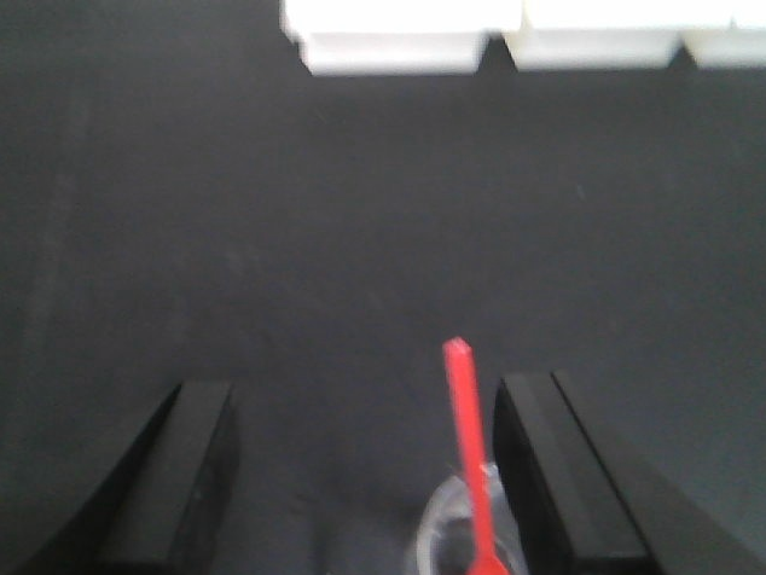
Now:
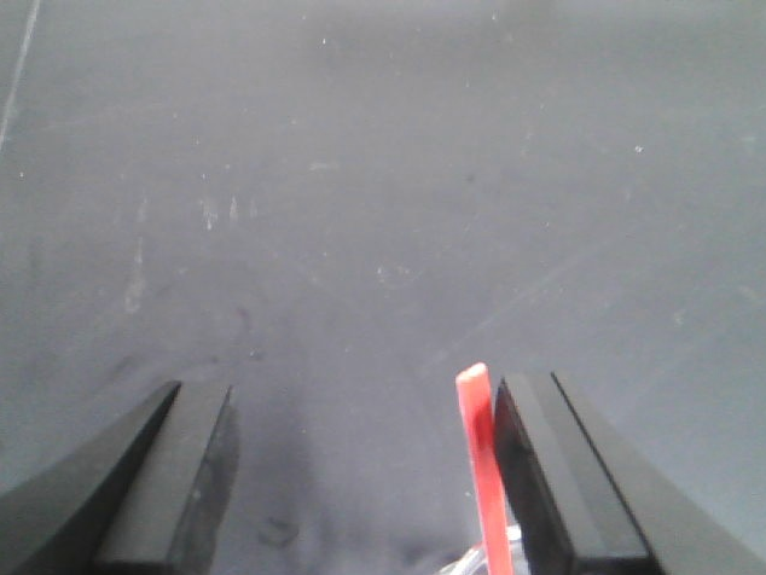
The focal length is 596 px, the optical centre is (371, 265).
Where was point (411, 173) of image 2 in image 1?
[394, 220]
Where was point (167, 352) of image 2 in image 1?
[206, 368]
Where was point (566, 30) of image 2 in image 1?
[516, 100]
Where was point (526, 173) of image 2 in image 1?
[488, 215]
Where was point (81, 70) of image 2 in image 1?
[124, 153]
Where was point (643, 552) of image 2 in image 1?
on the gripper
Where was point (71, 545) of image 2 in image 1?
on the gripper
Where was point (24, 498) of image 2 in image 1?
on the gripper
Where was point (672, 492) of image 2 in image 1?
on the gripper
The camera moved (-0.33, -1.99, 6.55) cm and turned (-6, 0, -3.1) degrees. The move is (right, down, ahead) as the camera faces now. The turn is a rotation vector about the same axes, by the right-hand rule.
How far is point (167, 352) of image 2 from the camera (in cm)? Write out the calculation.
Match in image 1: (206, 368)
Lens distortion: small
Without the rotation = (206, 368) rotated by (6, 0, 3.1) degrees = (204, 296)
Shift in y = 296 - 352 = -56 px
Pixels from centre = 296 - 265 = 31 px
Depth = (focal length * move down - pixels from centre * move ahead) / shift = (596 * (-1.99) - 31 * 6.55) / (-56) = (-1186.04 - 203.05) / (-56) = -1389.09 / (-56) = 24.8 cm
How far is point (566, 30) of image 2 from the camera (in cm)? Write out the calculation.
Match in image 1: (516, 100)
Lens distortion: small
Without the rotation = (516, 100) rotated by (6, 0, 3.1) degrees = (532, 39)
Shift in x = 532 - 566 = -34 px
Pixels from centre = 532 - 371 = 161 px
Depth = (focal length * move right - pixels from centre * move ahead) / shift = (596 * (-0.33) - 161 * 6.55) / (-34) = (-196.68 - 1054.55) / (-34) = -1251.23 / (-34) = 36.8 cm
